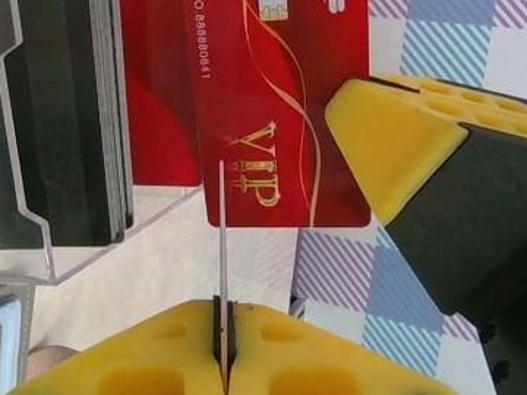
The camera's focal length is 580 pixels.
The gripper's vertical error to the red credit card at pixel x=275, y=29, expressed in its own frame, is 2.1 centimeters up.
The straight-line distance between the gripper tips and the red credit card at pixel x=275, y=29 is 10.0 centimeters.
